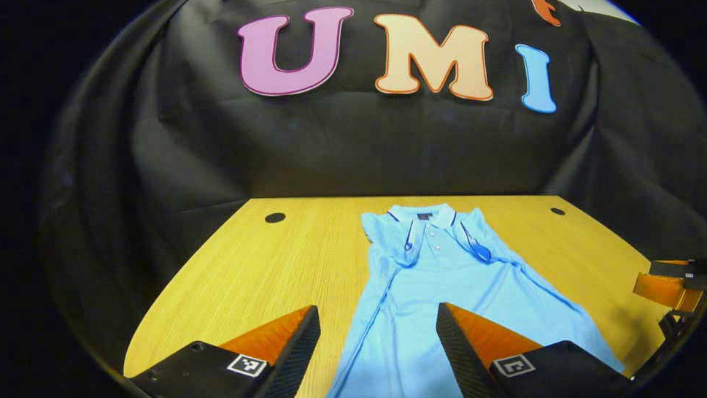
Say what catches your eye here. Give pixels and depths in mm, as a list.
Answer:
- wooden table (243, 273): 351 mm
- light blue polo shirt (426, 288): 300 mm

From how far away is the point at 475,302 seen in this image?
26.0 cm

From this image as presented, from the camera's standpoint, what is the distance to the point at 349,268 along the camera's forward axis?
1.191 feet

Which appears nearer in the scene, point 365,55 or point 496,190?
point 365,55

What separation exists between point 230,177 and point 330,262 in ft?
1.415

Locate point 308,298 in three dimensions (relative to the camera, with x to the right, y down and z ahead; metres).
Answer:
(-0.068, 0.158, 0.301)

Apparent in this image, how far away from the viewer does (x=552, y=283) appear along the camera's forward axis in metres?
0.257

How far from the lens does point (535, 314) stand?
8.30 inches

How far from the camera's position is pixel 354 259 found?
0.385 m

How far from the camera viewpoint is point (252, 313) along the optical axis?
0.267 meters

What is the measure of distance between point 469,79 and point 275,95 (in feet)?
1.649

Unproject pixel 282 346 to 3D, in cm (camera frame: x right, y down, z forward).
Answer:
(-3.7, 7.8, 8.7)

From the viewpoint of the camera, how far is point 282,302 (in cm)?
29.2

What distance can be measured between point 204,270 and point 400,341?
0.358 m

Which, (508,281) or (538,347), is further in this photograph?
(508,281)

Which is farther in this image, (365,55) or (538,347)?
(365,55)

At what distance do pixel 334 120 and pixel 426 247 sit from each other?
15.79 inches

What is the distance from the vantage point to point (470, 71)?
0.481 metres
